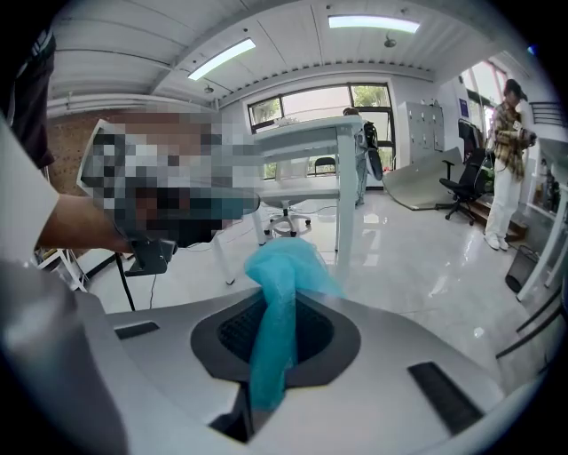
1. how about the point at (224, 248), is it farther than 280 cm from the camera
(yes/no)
No.
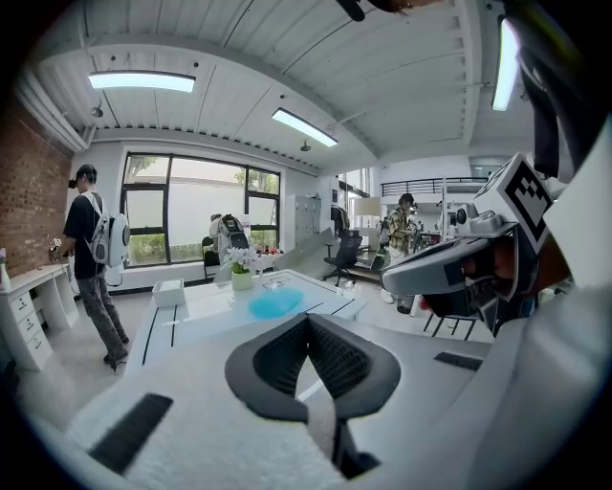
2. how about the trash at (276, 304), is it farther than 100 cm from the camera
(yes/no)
No.
